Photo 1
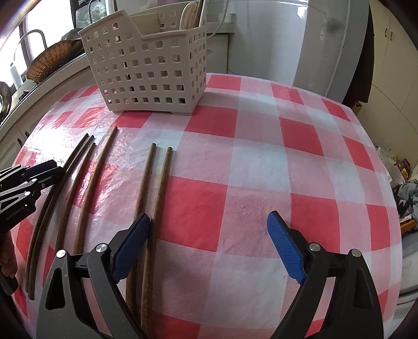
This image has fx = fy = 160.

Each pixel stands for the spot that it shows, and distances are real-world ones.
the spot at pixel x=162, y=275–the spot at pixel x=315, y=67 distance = 497 mm
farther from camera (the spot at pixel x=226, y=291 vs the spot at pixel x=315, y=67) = The spot at pixel x=315, y=67
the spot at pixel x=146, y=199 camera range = 129 mm
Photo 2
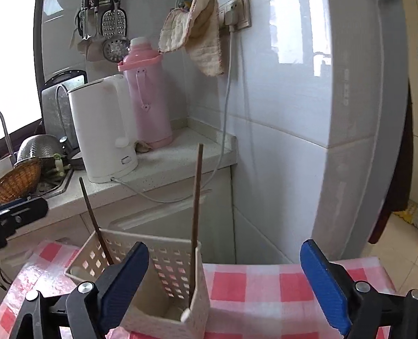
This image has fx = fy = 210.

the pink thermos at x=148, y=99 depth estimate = 595 mm
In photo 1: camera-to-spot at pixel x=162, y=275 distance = 95 mm
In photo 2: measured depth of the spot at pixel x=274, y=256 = 520 mm
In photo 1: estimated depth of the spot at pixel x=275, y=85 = 254 mm
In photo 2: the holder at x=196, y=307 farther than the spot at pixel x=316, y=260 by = 110 mm
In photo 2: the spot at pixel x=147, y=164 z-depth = 553 mm
